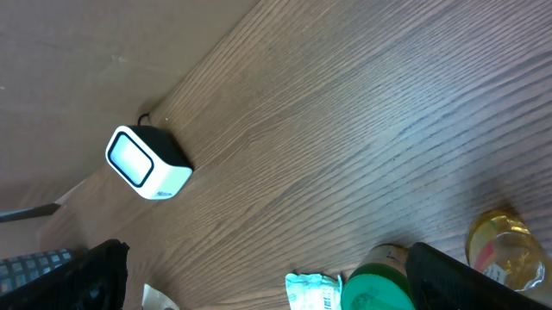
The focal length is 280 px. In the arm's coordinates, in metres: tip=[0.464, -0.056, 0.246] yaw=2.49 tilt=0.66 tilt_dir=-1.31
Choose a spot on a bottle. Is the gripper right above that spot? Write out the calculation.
Bottle: pixel (504, 252)
Spot straight below the gripper: (394, 178)
Gap right in the picture ≈ 0.087 m
Gap up in the picture ≈ -0.040 m
Picture right, in the arm's axes = (cos(yaw), sin(yaw)) = (cos(2.49), sin(2.49)) = (-0.795, 0.606)
Picture up, in the arm's axes = (-sin(yaw), cos(yaw)) = (-0.606, -0.795)
Move = gap right × picture right + gap up × picture up = 0.087 × (-0.795, 0.606) + (-0.040) × (-0.606, -0.795) = (-0.045, 0.085) m
Goal = tip + move = (0.464, -0.056) + (-0.045, 0.085) = (0.419, 0.029) m
Distance to move = √((-0.045)² + 0.085²) = 0.096 m
Lined up (within 0.02 m)? 0.096 ≥ 0.02, so no
